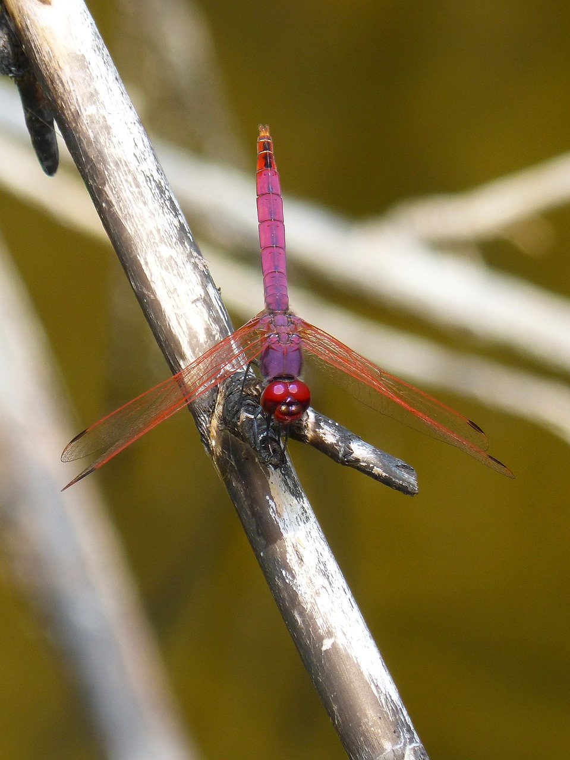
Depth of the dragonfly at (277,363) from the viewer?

Roughly 3.5 inches.

